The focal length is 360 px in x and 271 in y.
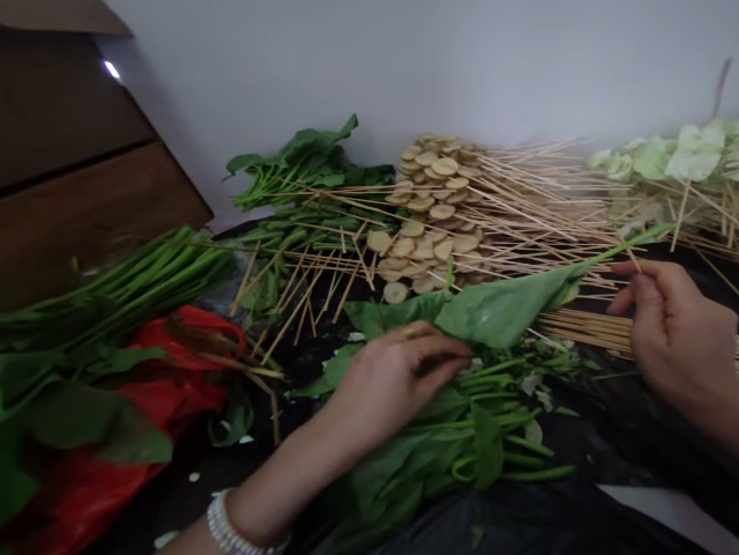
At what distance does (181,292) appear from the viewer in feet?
1.668

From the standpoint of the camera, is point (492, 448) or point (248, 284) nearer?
point (492, 448)

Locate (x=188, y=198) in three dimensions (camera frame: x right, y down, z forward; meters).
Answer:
(-0.305, -0.189, 0.698)

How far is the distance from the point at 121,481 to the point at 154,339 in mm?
153

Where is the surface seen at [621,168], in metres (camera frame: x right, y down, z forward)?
(0.331, -0.187, 0.395)

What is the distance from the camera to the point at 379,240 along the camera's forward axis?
43.5 cm

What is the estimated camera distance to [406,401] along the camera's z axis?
0.901ft

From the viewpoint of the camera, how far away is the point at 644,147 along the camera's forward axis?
37.4 centimetres

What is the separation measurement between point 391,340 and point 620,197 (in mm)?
475

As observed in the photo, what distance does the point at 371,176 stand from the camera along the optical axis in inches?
22.68

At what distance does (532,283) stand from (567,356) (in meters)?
0.176

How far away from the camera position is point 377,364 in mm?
282

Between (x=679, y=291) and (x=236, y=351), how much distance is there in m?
0.393

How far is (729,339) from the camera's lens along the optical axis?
182mm

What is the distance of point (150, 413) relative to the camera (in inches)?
14.76

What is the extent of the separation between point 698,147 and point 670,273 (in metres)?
0.329

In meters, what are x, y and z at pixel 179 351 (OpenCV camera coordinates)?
(-0.171, 0.087, 0.412)

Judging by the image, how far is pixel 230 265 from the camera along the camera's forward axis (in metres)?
0.531

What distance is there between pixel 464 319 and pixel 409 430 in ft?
0.382
